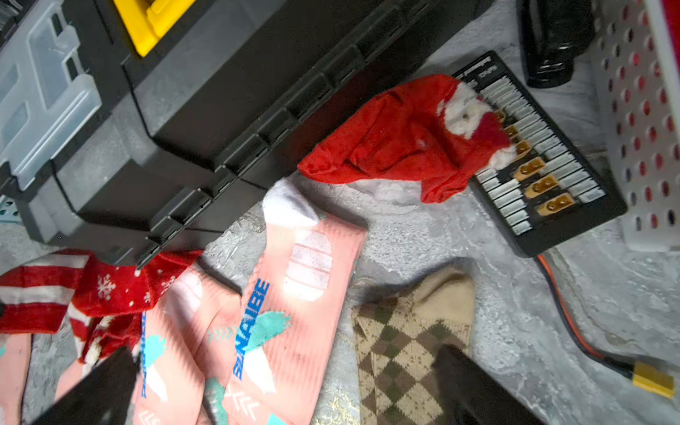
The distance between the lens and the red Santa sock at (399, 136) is 251 millimeters.
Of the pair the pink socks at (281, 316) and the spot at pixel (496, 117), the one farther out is the pink socks at (281, 316).
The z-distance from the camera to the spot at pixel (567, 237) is 240 millimeters.
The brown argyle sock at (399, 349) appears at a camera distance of 261 millimeters.
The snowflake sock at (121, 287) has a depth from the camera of 278 millimeters.
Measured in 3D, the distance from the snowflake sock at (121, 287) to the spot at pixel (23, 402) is 303 millimeters.
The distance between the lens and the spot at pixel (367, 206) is 297 millimeters.
